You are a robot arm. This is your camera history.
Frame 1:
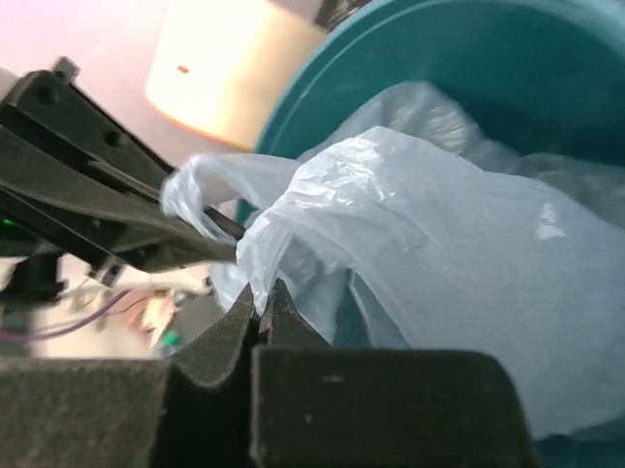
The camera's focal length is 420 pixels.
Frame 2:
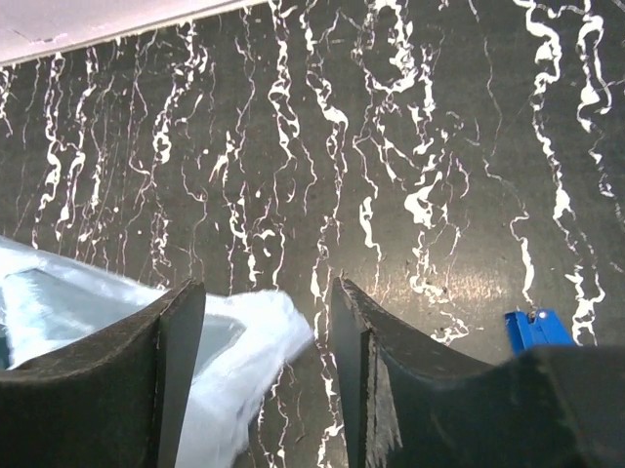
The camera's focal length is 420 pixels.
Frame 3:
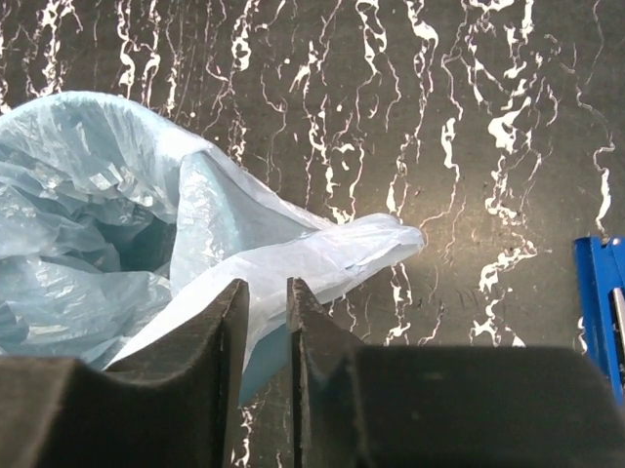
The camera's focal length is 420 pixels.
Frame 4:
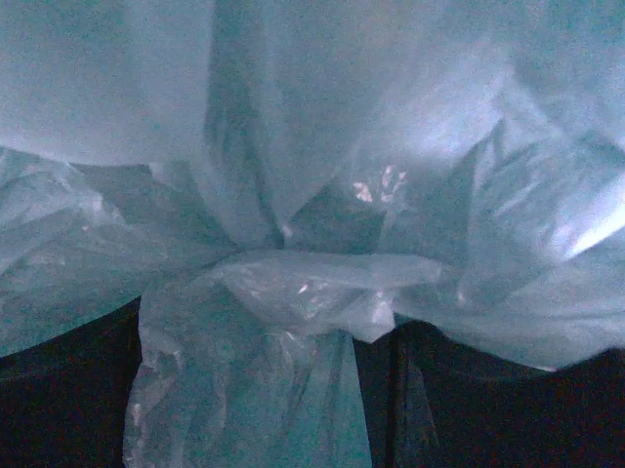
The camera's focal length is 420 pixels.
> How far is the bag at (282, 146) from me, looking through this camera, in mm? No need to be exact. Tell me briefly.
It's about 117 mm away.
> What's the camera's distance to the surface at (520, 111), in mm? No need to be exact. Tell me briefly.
Roughly 117 mm.
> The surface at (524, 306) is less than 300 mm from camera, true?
Yep.
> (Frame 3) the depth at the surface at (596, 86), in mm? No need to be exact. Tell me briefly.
I'd estimate 427 mm.
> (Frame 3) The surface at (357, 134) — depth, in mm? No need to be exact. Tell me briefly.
481 mm or so.
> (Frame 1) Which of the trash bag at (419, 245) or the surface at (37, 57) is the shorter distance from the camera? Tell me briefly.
The trash bag at (419, 245) is the nearer one.
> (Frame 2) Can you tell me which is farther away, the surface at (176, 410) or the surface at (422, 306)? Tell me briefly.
That would be the surface at (422, 306).
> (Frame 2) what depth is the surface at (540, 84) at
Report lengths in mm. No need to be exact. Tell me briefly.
Estimated at 431 mm.
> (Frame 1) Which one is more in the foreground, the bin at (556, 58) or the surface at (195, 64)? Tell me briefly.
That's the bin at (556, 58).
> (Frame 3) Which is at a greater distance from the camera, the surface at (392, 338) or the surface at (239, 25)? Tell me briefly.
That's the surface at (239, 25).
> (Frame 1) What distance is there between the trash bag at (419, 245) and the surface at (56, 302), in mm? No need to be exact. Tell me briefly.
I get 521 mm.
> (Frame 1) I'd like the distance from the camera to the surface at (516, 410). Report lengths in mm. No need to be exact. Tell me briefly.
32 mm or so.
